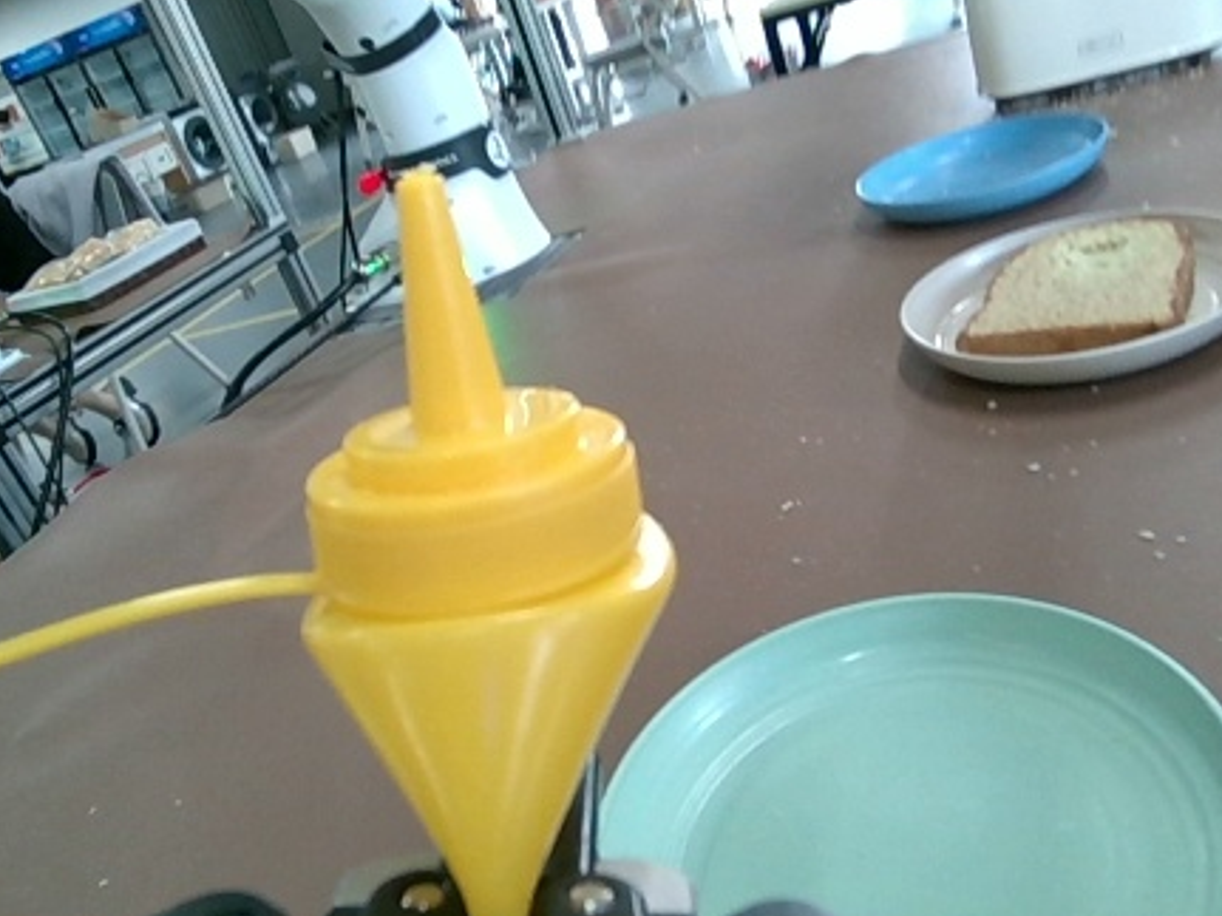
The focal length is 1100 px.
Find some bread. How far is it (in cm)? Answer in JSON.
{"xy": [1095, 285], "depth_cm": 61.2}
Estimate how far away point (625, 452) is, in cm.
12.6
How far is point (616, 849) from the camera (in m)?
0.360
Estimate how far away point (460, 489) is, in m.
0.117
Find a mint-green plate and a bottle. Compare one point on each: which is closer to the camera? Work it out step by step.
Mint-green plate: at (982, 775), depth: about 35.6 cm
Bottle: at (497, 571), depth: about 11.4 cm
Depths: 11.4 < 35.6
Answer: bottle
